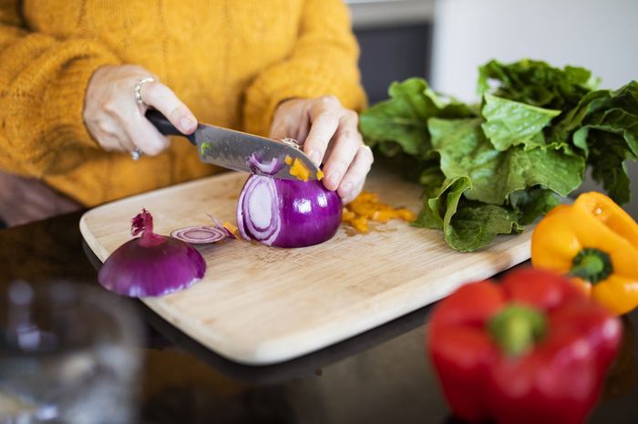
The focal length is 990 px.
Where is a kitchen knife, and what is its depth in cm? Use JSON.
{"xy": [239, 149], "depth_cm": 89.0}
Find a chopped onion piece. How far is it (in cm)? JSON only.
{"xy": [199, 234], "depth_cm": 88.9}
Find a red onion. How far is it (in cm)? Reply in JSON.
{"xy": [287, 212], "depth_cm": 86.5}
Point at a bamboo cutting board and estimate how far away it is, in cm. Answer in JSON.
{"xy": [299, 279], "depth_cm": 81.9}
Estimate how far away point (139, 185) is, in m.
1.084
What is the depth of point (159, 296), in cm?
79.5
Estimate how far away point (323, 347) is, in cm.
75.2
